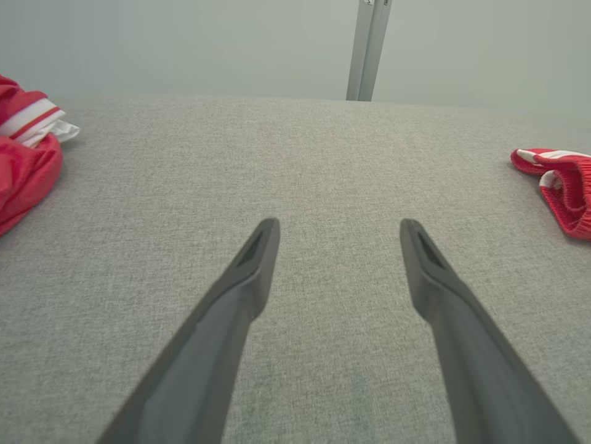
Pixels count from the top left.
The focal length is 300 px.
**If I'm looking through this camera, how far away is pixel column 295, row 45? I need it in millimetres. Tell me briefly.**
The distance between the lens and pixel column 295, row 45 is 640mm.

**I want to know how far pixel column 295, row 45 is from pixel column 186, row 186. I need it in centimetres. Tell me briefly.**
Pixel column 186, row 186 lies at a distance from pixel column 295, row 45 of about 54.3cm.

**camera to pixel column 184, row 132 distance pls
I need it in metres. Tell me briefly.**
In this image, the depth of pixel column 184, row 132 is roughly 0.298m.

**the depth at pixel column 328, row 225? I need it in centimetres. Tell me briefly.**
The depth of pixel column 328, row 225 is 21.7cm.

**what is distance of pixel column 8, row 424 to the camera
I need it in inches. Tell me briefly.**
The distance between the lens and pixel column 8, row 424 is 5.2in.

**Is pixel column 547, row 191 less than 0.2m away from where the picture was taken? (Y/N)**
N.

